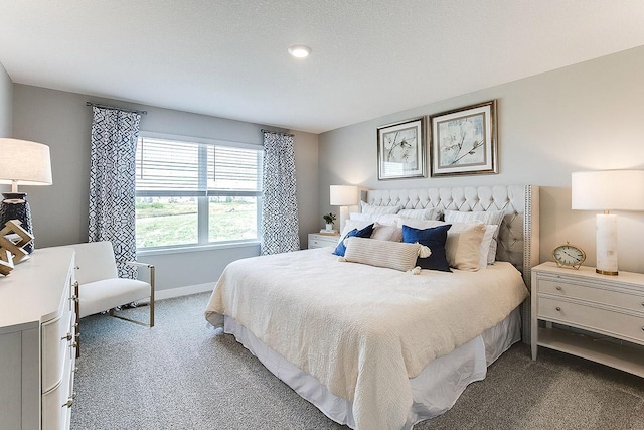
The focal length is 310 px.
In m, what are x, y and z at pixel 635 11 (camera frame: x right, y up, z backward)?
(1.91, 1.24, -1.90)

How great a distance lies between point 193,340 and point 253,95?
2569 mm

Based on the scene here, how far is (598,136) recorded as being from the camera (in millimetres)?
2566

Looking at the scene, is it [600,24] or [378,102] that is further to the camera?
[378,102]

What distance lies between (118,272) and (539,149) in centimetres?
461

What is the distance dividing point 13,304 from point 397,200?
3.59 meters

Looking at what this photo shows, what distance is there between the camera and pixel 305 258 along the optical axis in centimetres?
310

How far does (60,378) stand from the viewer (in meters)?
1.11

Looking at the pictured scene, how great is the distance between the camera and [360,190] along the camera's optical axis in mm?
4480

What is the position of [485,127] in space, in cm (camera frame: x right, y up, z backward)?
(169, 90, -322)

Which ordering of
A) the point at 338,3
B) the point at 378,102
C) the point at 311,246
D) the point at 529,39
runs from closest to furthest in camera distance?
the point at 338,3
the point at 529,39
the point at 378,102
the point at 311,246

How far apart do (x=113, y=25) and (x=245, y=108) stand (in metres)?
1.89

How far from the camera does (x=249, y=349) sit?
8.70 feet

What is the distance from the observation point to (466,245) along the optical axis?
262 centimetres

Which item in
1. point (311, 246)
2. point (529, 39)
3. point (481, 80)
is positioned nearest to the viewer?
point (529, 39)

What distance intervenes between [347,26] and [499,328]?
8.40ft

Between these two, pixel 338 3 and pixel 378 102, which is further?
pixel 378 102

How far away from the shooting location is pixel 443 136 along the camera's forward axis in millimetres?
3588

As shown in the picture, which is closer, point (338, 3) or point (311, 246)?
point (338, 3)

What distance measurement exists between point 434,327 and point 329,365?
2.04 ft

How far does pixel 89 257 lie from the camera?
316 centimetres

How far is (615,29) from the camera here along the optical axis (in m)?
2.11

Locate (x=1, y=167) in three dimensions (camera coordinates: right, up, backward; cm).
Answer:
(-192, 28, -187)
